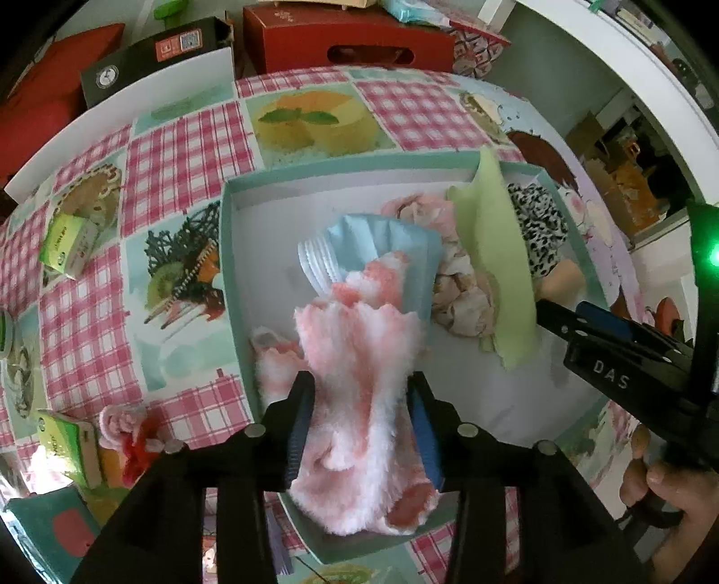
Could you check if pixel x=407, y=272 is closer to the camera than 20 cm? Write 1 for yes and 0 for no.
1
Relative to the camera, is pixel x=408, y=434 farther off than pixel x=394, y=205? Write 1 for yes and 0 for no.
0
Distance, pixel x=301, y=272 to pixel x=394, y=205? Tell me briefly.
7.4 cm or so.
How far off is pixel x=304, y=178 from whoever took this picture? Tell me briefly.
16.3 cm.
Distance from camera to pixel x=301, y=272: does it exceed 7.8 cm? Write 1 for yes and 0 for no.
1
